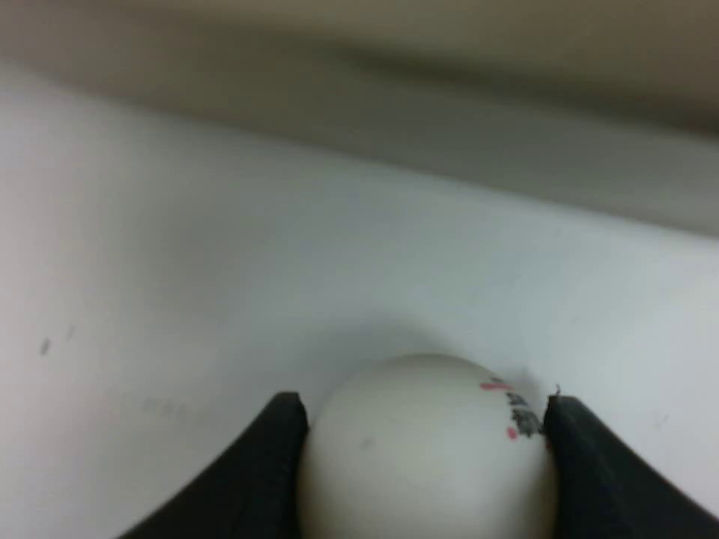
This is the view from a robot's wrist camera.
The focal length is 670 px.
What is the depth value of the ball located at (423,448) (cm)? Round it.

9

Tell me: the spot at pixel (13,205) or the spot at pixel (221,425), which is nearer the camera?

spot at pixel (221,425)

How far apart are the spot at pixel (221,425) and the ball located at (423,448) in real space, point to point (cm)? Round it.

5

